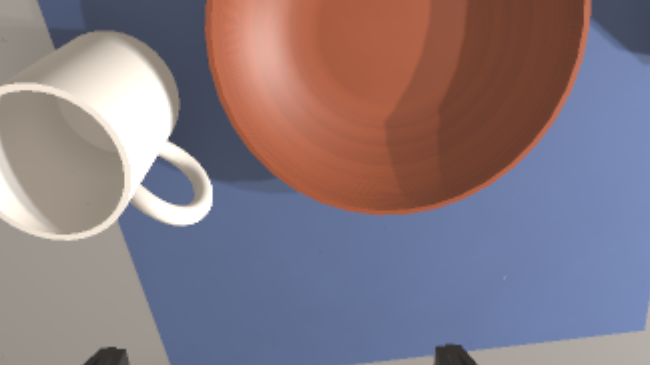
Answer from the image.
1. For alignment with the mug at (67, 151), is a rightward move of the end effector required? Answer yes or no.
No
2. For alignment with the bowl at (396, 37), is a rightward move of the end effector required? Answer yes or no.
Yes
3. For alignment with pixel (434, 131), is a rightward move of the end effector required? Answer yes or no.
Yes
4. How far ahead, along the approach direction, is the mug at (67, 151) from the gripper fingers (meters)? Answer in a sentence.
Along where the gripper points, the separation between its tips and the mug at (67, 151) is 0.231m.
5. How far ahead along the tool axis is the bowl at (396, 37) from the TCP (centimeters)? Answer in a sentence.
Along the gripper's pointing direction, the bowl at (396, 37) lies ahead of the fingertips by 25.6cm.
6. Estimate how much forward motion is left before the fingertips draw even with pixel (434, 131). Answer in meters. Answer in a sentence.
The remaining forward travel before the fingers are even with pixel (434, 131) is 0.250m.
